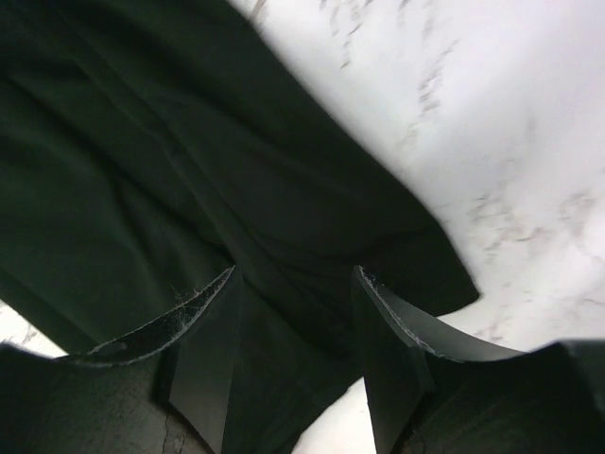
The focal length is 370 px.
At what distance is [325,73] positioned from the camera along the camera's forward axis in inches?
7.54

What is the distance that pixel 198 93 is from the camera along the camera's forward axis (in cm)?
19.5

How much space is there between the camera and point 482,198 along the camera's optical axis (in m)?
0.20

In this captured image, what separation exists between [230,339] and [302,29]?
0.15m

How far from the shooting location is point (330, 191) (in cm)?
20.2

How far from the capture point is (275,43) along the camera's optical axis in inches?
7.44

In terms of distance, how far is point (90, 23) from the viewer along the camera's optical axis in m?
0.19

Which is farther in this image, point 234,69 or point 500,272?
point 500,272

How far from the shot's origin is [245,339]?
0.752 ft

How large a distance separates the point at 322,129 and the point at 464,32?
0.280 ft

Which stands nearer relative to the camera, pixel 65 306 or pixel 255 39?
pixel 255 39

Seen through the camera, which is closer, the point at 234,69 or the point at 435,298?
the point at 234,69

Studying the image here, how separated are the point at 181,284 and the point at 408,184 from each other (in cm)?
14.5

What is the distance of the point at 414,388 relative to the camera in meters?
0.07

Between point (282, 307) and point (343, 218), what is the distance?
66mm

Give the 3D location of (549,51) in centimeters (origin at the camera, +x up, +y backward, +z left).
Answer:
(8.9, -18.5, -12.6)

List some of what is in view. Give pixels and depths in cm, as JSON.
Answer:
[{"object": "black cloth", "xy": [143, 142], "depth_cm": 20.3}]

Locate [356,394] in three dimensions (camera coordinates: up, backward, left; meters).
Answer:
(-0.107, -0.236, -0.036)
